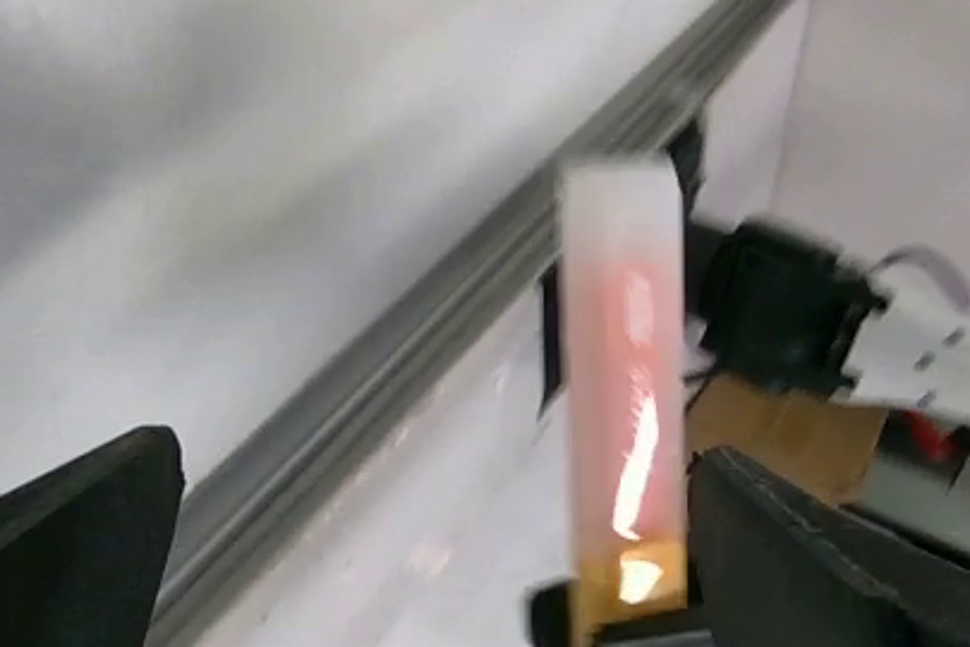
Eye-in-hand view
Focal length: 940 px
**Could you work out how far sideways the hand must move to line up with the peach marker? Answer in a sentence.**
For the fingers to line up with the peach marker, the hand should shift 0.038 m right.

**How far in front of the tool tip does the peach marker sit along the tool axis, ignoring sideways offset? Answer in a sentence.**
Depth-wise, along the approach, the peach marker lies in front of the fingers by 0.033 m.

